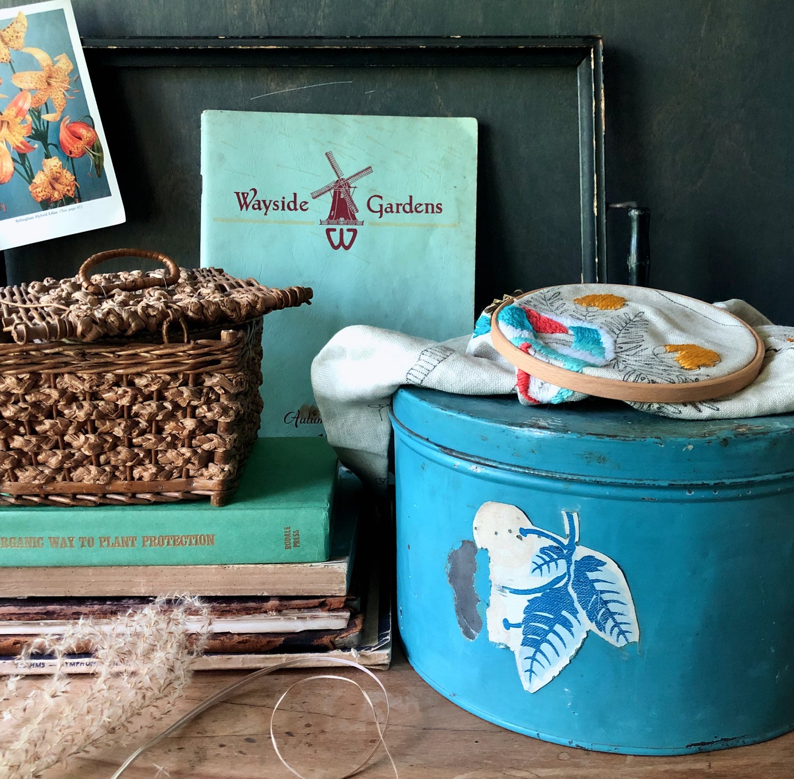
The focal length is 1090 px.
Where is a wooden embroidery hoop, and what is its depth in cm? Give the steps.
Location: (626, 387)
Opposite edges: (495, 348), (750, 382)
Size in the image = √((750 - 495)² + (382 - 348)²) = 257 px
Actual size ≈ 16.2 cm
Depth = focal length × actual size / size in the image = 1090 × 16.2 / 257 = 68.7 cm
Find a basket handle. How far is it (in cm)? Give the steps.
Location: (130, 282)
Opposite edges: (77, 273), (179, 269)
Size in the image = √((179 - 77)² + (273 - 269)²) = 102 px
Actual size ≈ 7.7 cm
Depth = focal length × actual size / size in the image = 1090 × 7.7 / 102 = 82.3 cm
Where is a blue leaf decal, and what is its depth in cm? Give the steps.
Location: (549, 637)
Opposite edges: (530, 691), (565, 585)
Size in the image = √((565 - 530)² + (691 - 585)²) = 112 px
Actual size ≈ 7.2 cm
Depth = focal length × actual size / size in the image = 1090 × 7.2 / 112 = 70.1 cm
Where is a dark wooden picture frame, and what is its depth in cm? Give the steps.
Location: (390, 60)
Opposite edges: (104, 122), (599, 146)
Size in the image = √((599 - 104)² + (146 - 122)²) = 496 px
Actual size ≈ 44.2 cm
Depth = focal length × actual size / size in the image = 1090 × 44.2 / 496 = 97.1 cm
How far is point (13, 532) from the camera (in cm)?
77.5
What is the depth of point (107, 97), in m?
0.973
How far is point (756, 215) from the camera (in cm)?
101.7
